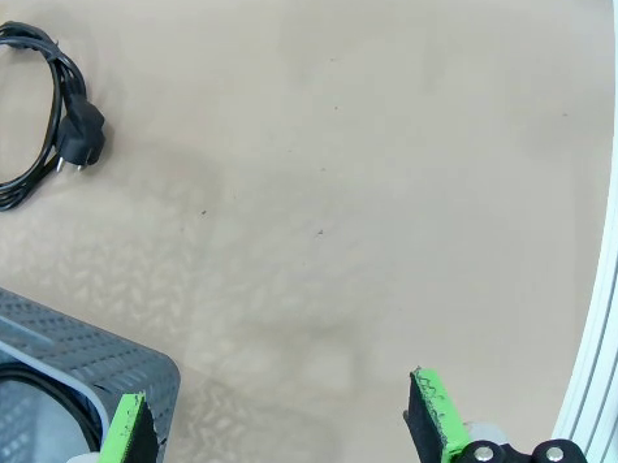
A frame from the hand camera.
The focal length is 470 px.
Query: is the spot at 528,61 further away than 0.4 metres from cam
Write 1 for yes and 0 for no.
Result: 0
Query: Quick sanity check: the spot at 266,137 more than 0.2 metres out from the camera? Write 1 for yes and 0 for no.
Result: 1
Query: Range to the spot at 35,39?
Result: 0.325 metres
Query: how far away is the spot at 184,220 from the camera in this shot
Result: 0.329 metres
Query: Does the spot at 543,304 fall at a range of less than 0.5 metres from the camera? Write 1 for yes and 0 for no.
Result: 1
